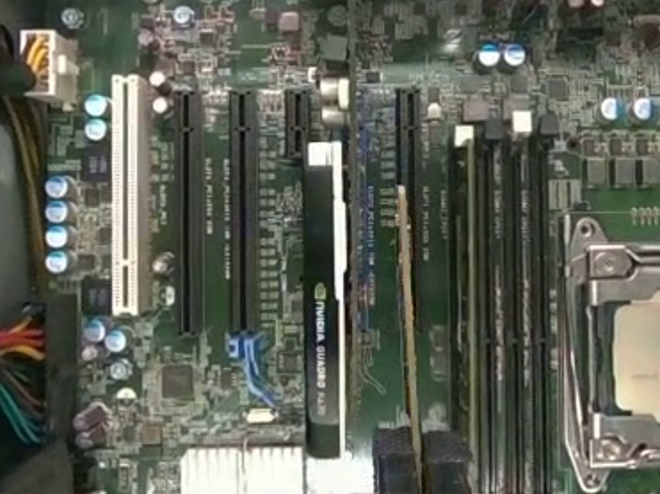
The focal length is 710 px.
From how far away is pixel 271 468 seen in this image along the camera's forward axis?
26.2cm

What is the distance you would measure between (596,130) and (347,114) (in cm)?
11.1

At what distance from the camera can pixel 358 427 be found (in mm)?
268

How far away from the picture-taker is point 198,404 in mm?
271

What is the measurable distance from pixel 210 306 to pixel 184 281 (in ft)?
0.05

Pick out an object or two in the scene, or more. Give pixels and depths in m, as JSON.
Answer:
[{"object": "black expansion card", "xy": [324, 290], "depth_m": 0.197}]

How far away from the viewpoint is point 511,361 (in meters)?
0.26

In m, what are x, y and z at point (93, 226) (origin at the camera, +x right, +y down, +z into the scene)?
(-0.087, -0.008, 0.266)

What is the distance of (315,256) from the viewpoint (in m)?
0.20

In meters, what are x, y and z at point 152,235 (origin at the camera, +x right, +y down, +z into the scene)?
(-0.066, -0.005, 0.266)

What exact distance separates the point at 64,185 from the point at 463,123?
0.485 feet

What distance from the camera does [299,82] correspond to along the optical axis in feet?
0.86

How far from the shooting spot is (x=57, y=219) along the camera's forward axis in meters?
0.26

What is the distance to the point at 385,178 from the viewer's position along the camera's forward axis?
10.38 inches

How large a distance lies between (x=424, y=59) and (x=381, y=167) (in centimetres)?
4.4
